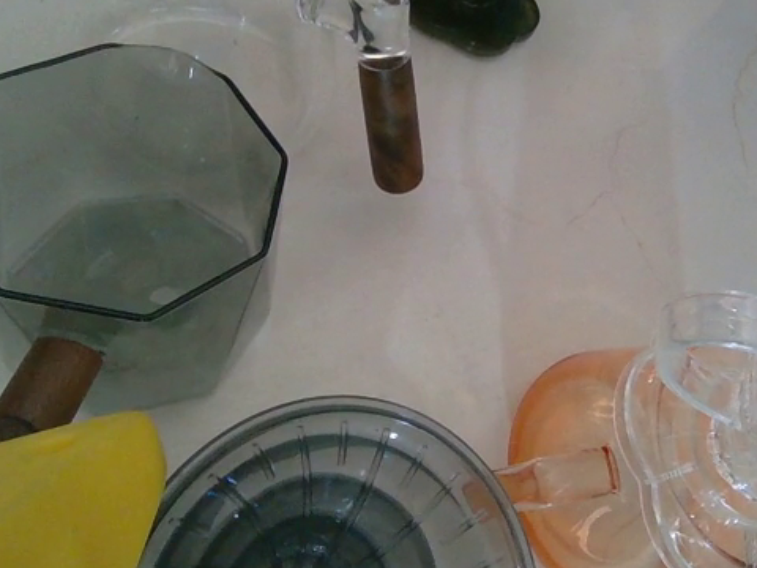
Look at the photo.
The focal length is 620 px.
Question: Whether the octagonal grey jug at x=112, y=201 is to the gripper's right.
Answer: No

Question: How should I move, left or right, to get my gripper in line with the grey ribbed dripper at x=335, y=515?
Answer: Left

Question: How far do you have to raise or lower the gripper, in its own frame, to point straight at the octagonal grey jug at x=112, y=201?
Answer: Down: 32 millimetres

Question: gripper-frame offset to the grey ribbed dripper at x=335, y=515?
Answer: Left: 41 millimetres, down: 96 millimetres, forward: 63 millimetres

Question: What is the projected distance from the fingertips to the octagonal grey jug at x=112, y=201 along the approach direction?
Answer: Roughly 157 millimetres

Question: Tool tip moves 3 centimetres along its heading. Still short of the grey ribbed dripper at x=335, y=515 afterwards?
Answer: Yes

